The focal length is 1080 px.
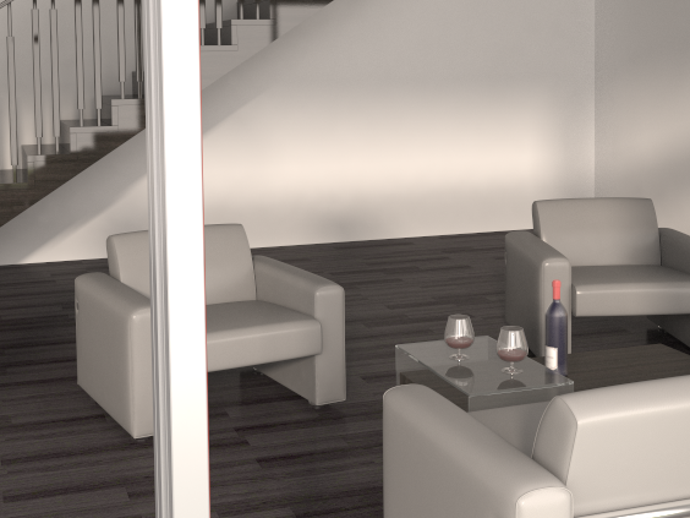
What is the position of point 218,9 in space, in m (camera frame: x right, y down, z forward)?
(-0.87, -1.70, 7.26)

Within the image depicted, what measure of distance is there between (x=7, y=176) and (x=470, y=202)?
3825 mm

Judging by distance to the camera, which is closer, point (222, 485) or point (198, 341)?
point (198, 341)

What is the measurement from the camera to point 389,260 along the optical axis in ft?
26.5

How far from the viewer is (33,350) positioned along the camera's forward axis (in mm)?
5680

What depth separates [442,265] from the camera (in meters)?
7.85

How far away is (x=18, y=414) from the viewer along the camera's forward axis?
4676 mm

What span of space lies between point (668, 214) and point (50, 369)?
5.20 meters

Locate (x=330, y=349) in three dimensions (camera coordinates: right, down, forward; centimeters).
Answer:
(-6, 38, 463)

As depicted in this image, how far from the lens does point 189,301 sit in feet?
5.34

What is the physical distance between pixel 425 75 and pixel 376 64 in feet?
1.45

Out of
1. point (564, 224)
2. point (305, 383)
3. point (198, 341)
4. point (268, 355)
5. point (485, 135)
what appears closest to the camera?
point (198, 341)

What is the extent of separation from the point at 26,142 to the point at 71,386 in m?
3.41

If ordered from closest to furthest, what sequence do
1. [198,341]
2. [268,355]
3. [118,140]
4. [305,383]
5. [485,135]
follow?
1. [198,341]
2. [268,355]
3. [305,383]
4. [118,140]
5. [485,135]

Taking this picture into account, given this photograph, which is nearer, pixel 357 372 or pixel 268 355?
pixel 268 355

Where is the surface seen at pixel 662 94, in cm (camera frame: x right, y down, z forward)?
(251, -129, 849)

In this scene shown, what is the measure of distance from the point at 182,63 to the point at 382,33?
7.33 metres

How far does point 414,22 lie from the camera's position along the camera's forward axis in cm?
877

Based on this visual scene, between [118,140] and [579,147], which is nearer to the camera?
[118,140]

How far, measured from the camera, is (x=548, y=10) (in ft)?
30.0

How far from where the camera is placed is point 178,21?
5.08ft

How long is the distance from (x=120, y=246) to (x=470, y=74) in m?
4.89

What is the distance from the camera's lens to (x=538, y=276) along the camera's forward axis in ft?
17.0
